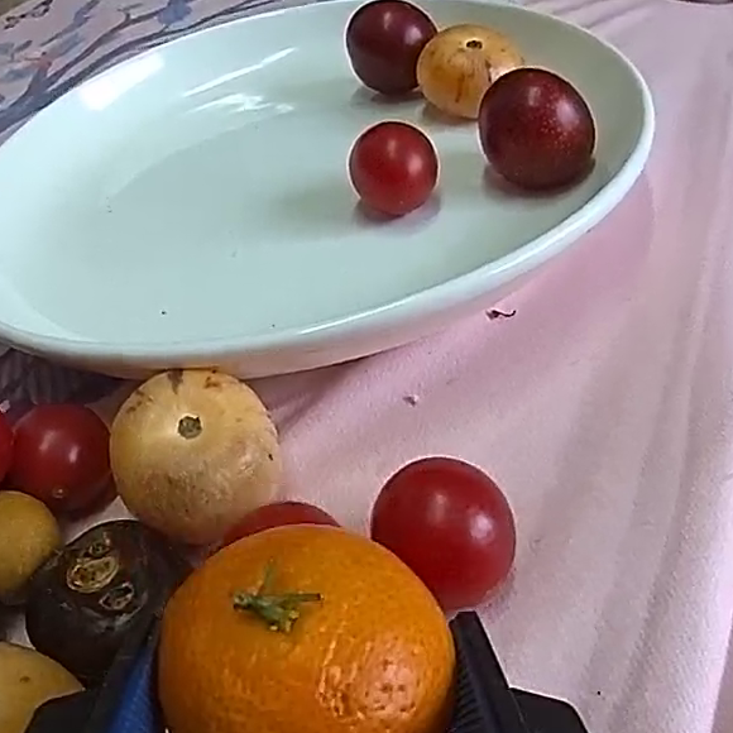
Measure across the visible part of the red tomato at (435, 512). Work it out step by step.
Actual size ≈ 3.0 cm
Endpoints: (395, 472), (503, 579)
Apparent size = √((503 − 395)² + (579 − 472)²) = 152 px
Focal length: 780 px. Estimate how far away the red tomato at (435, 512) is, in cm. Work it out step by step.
Distance = focal length × actual size / apparent size = 780 × 3.0 / 152 = 15.4 cm
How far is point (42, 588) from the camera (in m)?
0.161
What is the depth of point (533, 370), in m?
0.200
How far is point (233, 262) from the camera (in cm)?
25.1
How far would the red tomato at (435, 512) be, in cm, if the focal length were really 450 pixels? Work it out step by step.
Distance = focal length × actual size / apparent size = 450 × 3.0 / 152 = 8.9 cm
